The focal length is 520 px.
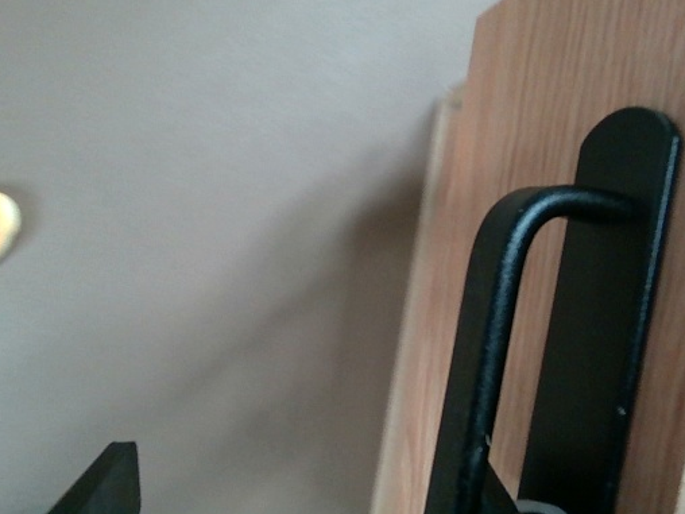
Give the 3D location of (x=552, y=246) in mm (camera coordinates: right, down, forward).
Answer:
(66, -3, 167)

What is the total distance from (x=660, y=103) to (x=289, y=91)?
0.246 metres

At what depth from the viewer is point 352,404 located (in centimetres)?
37.9

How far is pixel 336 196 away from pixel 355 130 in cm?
4.7

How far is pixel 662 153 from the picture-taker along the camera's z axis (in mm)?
131

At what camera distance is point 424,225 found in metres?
0.376

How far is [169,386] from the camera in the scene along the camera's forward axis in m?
0.344

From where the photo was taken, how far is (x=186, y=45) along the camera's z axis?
0.324m

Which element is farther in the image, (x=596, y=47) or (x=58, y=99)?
(x=58, y=99)

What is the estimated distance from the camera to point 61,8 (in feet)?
0.997

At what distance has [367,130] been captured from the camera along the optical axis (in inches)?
14.13

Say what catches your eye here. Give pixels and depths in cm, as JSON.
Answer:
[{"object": "handle", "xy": [486, 368], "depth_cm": 11.3}]

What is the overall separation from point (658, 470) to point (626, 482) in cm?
1.0

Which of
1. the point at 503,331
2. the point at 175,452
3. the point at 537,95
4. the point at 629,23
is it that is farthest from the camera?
the point at 175,452

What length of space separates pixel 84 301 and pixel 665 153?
316 millimetres

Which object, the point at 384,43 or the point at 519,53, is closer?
the point at 519,53

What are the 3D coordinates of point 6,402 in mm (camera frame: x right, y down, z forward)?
(-211, 91, 320)

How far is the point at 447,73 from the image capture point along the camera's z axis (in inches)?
14.50
